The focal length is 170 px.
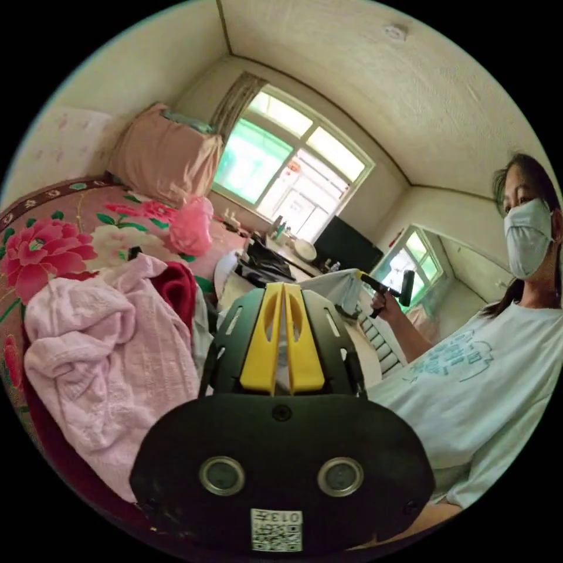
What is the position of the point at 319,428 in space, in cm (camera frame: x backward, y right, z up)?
(-4.1, 1.2, -4.6)

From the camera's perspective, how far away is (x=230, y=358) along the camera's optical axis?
71mm

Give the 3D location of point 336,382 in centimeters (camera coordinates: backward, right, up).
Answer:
(-6.2, 2.3, -4.1)

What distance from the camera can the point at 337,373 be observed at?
0.214 ft

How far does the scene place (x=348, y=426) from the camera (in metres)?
0.040

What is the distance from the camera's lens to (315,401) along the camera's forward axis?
0.162 feet

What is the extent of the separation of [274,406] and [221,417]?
1.9 centimetres

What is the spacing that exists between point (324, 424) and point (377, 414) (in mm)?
20

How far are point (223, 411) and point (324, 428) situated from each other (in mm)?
34

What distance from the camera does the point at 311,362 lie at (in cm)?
7.1

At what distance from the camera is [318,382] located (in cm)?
6.3

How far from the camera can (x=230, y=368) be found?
66mm

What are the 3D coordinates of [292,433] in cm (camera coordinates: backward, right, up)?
(-4.0, 0.3, -4.6)

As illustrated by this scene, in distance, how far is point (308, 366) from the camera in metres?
0.069

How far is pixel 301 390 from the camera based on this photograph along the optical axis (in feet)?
0.202
